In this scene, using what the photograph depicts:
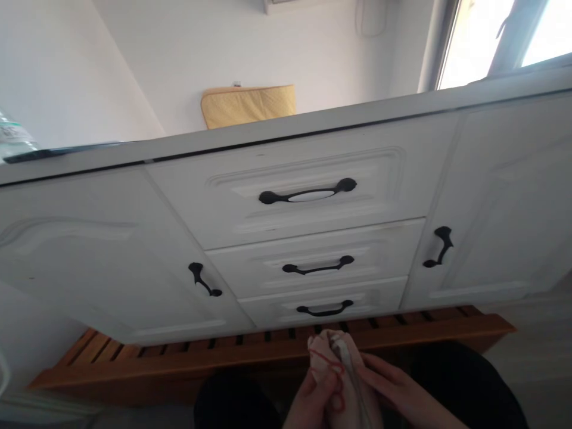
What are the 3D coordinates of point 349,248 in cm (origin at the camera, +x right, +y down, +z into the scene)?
(11.8, 8.4, 35.7)

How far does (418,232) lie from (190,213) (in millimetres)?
399

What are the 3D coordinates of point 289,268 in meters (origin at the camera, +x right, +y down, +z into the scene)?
(0.006, 0.140, 0.366)

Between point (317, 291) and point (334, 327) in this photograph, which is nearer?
point (317, 291)

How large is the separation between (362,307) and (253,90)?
2257 mm

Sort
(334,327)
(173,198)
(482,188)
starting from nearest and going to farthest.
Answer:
(173,198) → (482,188) → (334,327)

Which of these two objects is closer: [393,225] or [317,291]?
[393,225]

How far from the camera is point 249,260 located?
35.7cm

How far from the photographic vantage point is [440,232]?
0.35m

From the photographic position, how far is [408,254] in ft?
1.29

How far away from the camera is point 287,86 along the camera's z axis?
5.576ft

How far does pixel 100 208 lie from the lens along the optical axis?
0.843ft

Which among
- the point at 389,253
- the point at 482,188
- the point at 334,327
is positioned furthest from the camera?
the point at 334,327

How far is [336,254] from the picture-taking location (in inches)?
14.41

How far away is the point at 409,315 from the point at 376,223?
539mm

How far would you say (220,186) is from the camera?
0.823 feet

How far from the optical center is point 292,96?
5.886ft

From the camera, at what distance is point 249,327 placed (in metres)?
0.54

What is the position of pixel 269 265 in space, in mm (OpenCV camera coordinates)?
(-33, 135, 370)

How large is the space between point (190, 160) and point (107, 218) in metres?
0.19

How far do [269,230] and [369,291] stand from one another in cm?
35.8

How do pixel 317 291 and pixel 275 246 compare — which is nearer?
pixel 275 246

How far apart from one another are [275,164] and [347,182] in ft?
0.34
